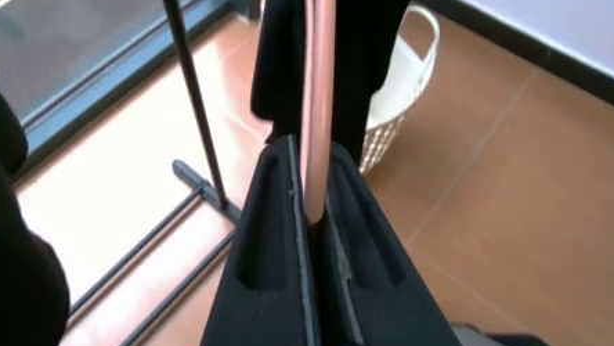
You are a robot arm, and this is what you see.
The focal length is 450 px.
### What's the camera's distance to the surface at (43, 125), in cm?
Roughly 125.1 cm.

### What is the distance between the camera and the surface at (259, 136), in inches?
Roughly 52.6 in.

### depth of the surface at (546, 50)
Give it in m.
Roughly 1.436 m.

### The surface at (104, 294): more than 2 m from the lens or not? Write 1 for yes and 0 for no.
0

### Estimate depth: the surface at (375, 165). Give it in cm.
Roughly 130.5 cm.

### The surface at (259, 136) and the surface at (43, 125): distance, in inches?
Roughly 25.0 in.

